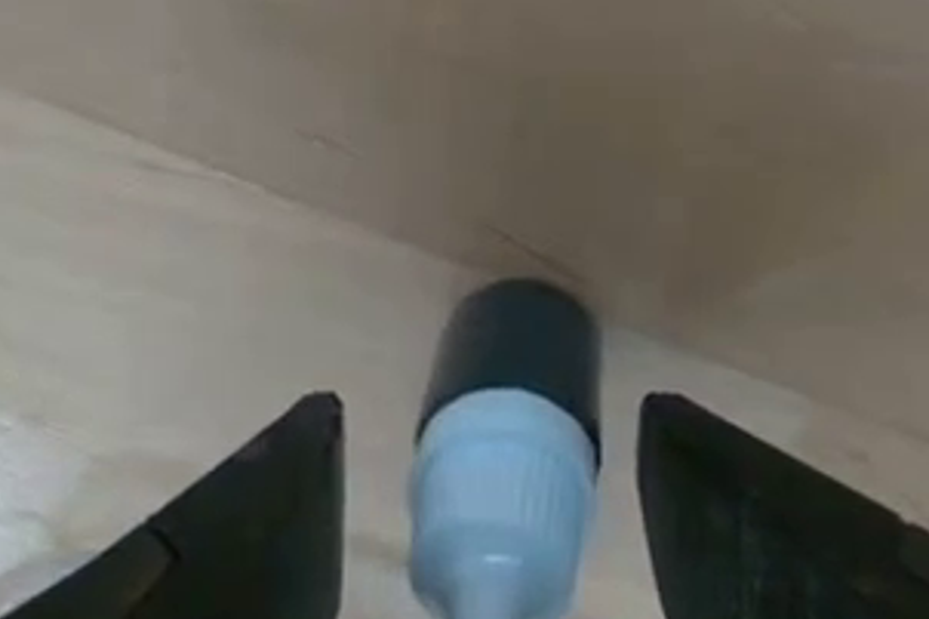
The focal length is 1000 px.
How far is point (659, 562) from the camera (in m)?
0.10
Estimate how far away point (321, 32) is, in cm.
10.7
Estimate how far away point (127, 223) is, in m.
0.12
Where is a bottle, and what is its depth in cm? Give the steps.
Location: (506, 469)
Edge pixels: (416, 466), (596, 489)
Span in the image = sqrt((596 - 416)^2 + (489 - 466)^2) = 181 px
Physical span: about 1.6 cm
Depth = focal length * physical span / span in the image = 1000 * 1.6 / 181 = 8.8 cm
